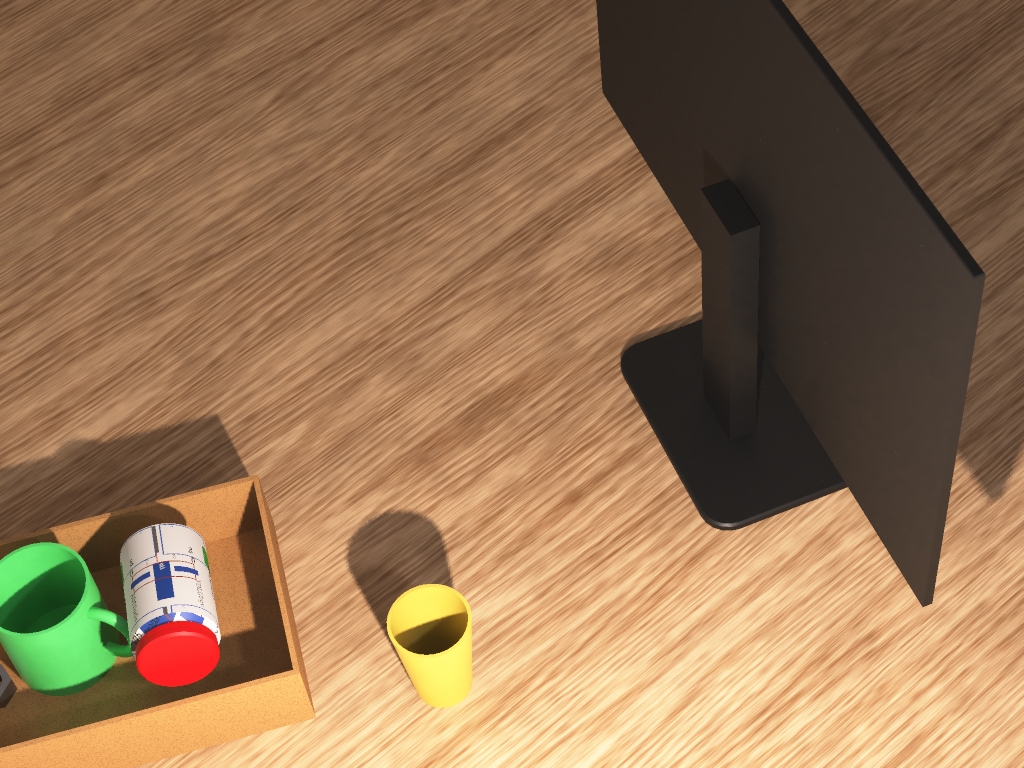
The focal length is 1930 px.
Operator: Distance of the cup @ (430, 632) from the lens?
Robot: 1.57 metres
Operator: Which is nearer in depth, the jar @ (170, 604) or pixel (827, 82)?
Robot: pixel (827, 82)
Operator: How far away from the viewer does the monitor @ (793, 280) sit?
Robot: 1.47 metres
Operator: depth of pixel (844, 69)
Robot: 1.98 metres
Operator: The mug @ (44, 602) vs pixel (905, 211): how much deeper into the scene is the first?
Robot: 0.44 metres
